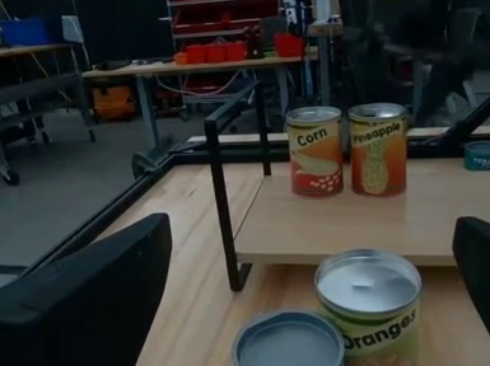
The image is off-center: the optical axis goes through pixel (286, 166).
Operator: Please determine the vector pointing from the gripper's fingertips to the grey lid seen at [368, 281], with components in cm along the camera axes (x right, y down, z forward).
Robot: 4.4, 5.6, 16.0
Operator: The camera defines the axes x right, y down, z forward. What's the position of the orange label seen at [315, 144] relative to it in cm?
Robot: 3.4, -2.6, 47.8
